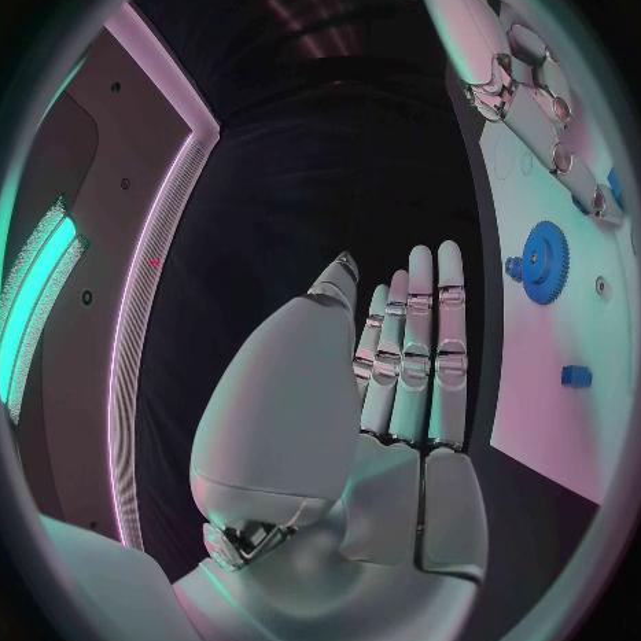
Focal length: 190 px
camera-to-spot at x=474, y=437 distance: 17 cm.
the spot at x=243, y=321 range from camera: 70 cm.
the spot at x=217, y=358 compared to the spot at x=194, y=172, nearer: The spot at x=217, y=358.
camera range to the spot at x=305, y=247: 68 cm.
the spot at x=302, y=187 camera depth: 77 cm.
